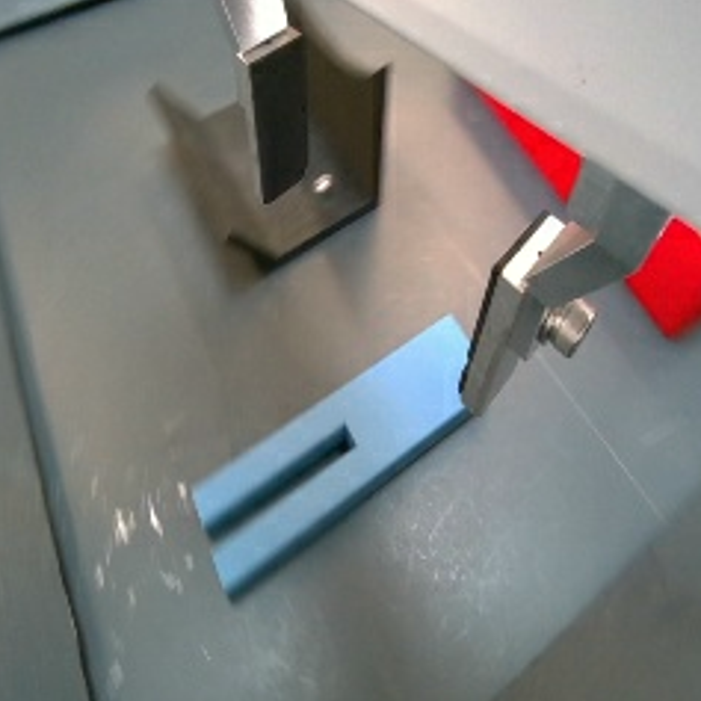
Of the surface at column 699, row 312 and the surface at column 563, row 102, the camera is farther from the surface at column 699, row 312.
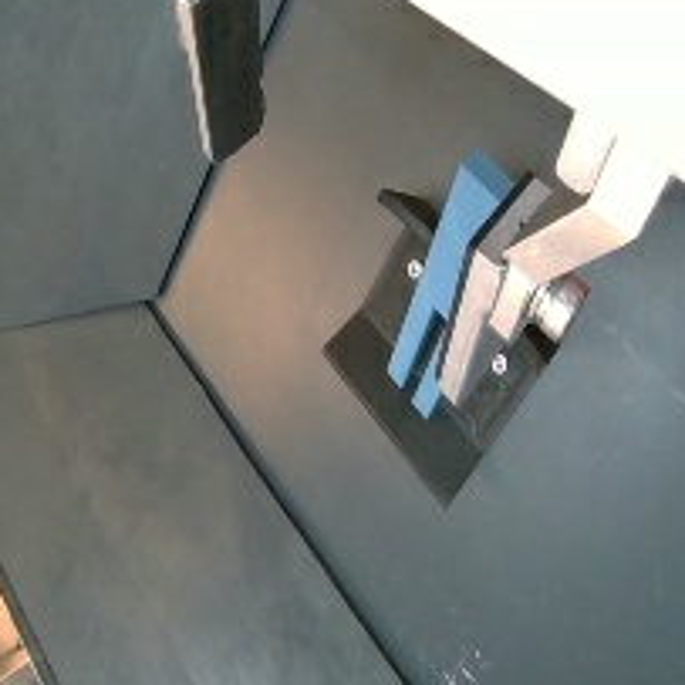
Of the surface at column 629, row 507 and the surface at column 75, row 494, the camera is farther from the surface at column 75, row 494.
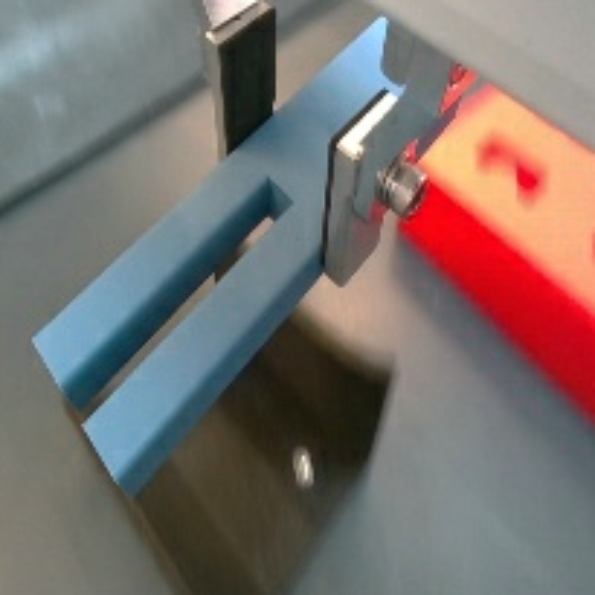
Of the surface at column 428, row 567 and the surface at column 140, row 451, the camera is farther from the surface at column 428, row 567.
